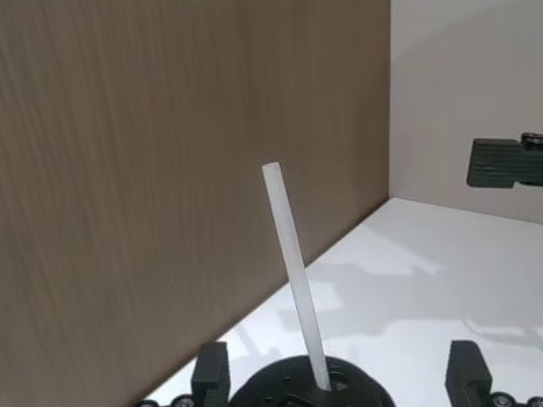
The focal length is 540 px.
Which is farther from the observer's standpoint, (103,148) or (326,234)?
(326,234)

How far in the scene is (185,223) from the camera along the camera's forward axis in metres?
0.430

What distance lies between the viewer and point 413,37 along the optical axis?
656 millimetres

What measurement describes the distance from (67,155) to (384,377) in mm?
277

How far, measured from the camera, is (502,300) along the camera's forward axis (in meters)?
0.500

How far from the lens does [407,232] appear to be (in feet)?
2.139

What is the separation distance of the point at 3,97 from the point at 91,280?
12.8 centimetres

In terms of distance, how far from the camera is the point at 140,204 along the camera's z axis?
390mm

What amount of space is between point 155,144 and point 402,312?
0.271m

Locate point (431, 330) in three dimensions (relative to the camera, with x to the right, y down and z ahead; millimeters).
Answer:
(143, 114, 461)

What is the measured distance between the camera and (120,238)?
0.379 meters

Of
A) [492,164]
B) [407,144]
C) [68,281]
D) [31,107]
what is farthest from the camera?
[407,144]

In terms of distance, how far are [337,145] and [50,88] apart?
349 mm

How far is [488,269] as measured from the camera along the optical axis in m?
0.558

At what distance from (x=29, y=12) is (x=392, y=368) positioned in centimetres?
34.3

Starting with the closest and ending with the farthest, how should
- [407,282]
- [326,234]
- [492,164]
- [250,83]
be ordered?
[492,164] < [250,83] < [407,282] < [326,234]

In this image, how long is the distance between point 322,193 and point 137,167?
26.3 centimetres

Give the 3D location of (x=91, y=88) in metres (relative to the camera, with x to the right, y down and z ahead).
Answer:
(-0.109, -0.069, 0.343)

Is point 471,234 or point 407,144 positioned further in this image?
point 407,144

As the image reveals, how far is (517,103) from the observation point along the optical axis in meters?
0.614

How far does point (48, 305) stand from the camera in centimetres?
34.3

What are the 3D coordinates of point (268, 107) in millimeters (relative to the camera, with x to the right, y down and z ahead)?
(-2, -85, 490)

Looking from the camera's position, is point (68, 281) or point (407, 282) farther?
point (407, 282)
